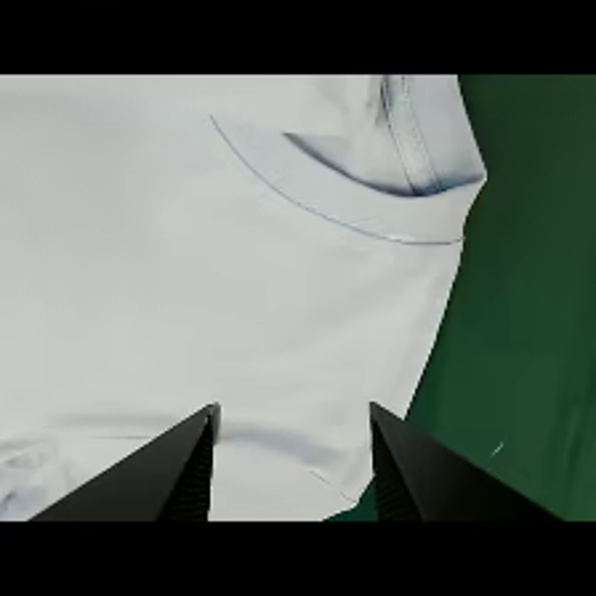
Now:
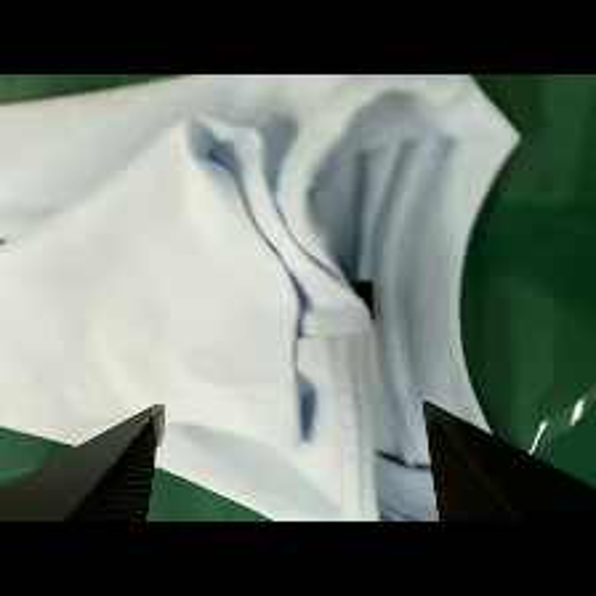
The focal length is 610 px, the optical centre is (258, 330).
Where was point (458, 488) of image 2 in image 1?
on the gripper
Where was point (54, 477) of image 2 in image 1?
on the gripper
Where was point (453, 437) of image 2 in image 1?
on the gripper
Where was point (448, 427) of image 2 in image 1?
on the gripper
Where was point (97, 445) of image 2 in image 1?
on the gripper
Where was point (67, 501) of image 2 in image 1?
on the gripper
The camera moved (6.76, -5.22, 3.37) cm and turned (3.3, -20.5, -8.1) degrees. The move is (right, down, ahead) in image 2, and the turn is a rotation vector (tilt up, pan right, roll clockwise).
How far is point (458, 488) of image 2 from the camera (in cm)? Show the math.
In image 1: it moves with the camera, so can't triangulate
Depth by eye ≈ 14.1 cm
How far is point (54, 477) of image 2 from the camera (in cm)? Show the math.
In image 1: it moves with the camera, so can't triangulate
Depth by eye ≈ 12.2 cm
